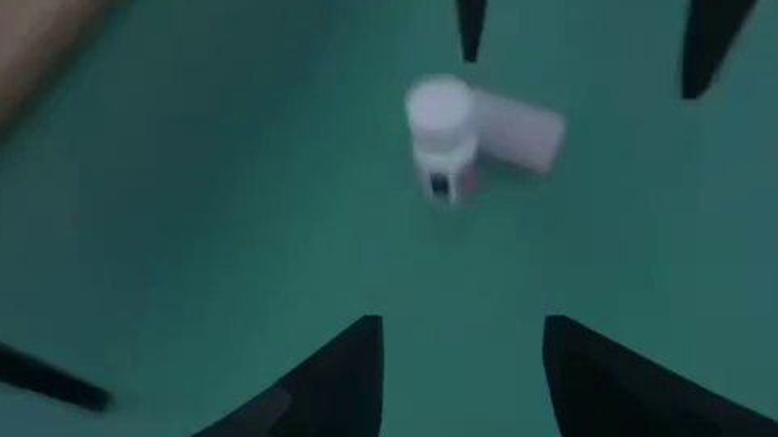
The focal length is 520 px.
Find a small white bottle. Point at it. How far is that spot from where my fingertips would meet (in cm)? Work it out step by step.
Where the fingertips would meet: pixel (465, 340), depth ≈ 11.0 cm
Small white bottle: pixel (439, 98), depth ≈ 26.2 cm
Ahead = object depth − fingertip depth = 26.2 − 11.0 = 15.2 cm
Right of the fingertips ≈ 0.1 cm
Down from the fingertips ≈ -9.5 cm
Distance = √(ahead² + right² + down²) = √(15.2² + 0.1² + (-9.5)²) = 17.9 cm
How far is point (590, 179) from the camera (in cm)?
31.3
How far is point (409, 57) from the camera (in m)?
0.373
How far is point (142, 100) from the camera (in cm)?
37.9
